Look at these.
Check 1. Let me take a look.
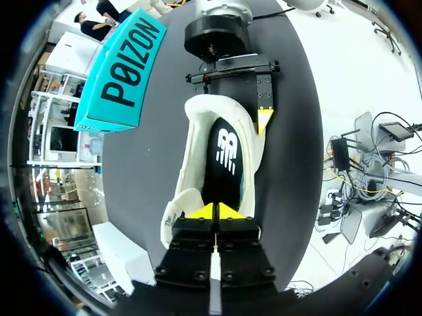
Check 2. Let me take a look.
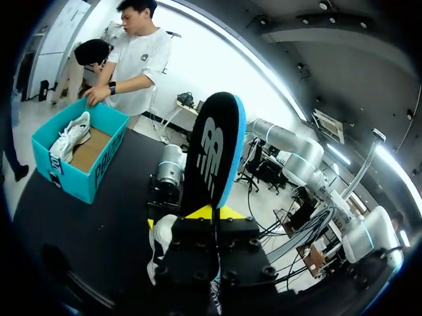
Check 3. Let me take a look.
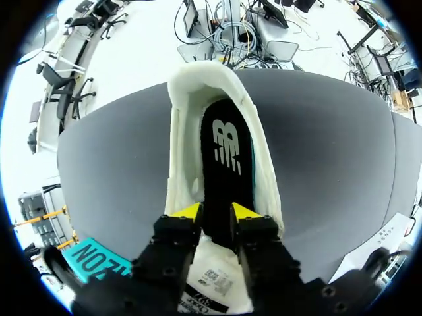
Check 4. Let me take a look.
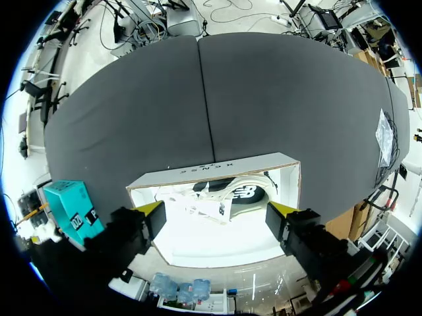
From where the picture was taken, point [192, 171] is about 12 in away.
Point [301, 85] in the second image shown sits 132 in from the camera.
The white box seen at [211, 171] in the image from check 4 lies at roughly 11 in from the camera.
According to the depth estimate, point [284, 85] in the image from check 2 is 122 in from the camera.
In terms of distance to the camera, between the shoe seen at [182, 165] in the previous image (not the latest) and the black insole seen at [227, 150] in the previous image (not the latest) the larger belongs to the black insole.
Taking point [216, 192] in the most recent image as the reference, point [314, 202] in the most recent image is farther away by 4 in.
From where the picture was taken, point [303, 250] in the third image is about 7 in away.
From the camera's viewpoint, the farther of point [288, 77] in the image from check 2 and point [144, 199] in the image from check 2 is point [288, 77] in the image from check 2.
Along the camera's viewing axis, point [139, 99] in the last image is 13 in out.
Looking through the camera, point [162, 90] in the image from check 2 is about 112 in away.
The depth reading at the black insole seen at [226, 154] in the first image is 7 in.
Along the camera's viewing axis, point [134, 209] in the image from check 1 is 13 in out.
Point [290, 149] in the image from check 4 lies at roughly 13 in from the camera.
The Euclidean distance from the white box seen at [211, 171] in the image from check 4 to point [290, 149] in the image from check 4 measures 9 in.
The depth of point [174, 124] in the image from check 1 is 11 in.
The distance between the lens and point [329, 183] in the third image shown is 6 in.
